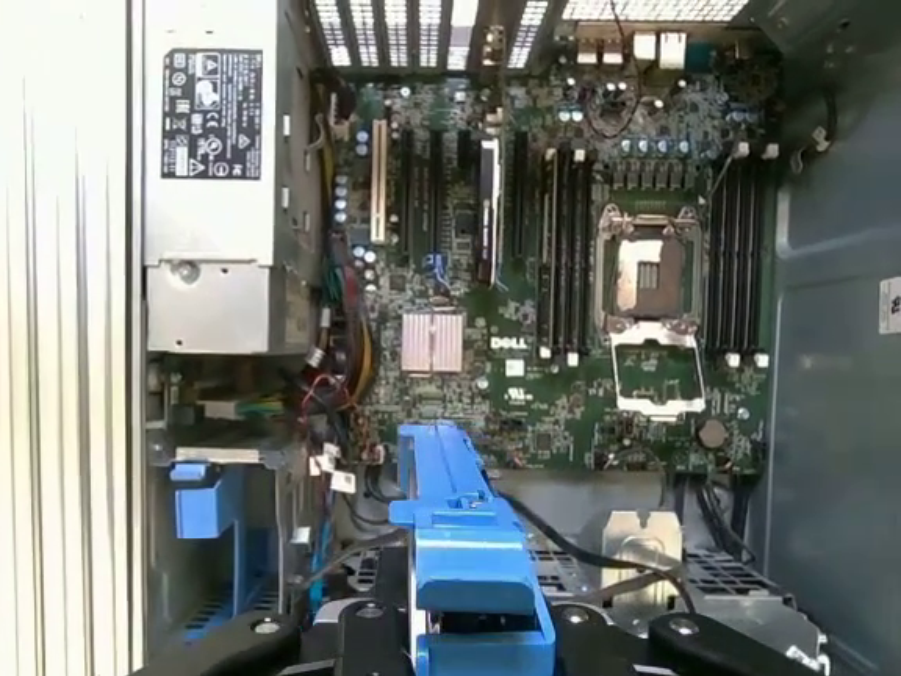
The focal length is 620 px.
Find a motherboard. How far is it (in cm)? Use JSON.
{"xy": [557, 266], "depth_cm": 45.1}
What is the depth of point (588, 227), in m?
0.451
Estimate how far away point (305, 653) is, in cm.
10.8
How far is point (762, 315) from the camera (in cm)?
45.4
